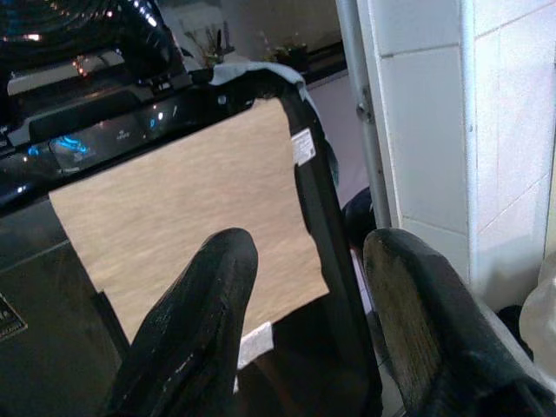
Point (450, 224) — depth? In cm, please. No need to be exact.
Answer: Approximately 57 centimetres
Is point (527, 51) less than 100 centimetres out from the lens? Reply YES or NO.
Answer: YES
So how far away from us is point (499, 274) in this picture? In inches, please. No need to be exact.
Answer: Approximately 25 inches
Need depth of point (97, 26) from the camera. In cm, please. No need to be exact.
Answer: Approximately 65 centimetres
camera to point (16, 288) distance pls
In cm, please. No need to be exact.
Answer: Approximately 40 centimetres
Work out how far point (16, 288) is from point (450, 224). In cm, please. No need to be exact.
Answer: Approximately 60 centimetres
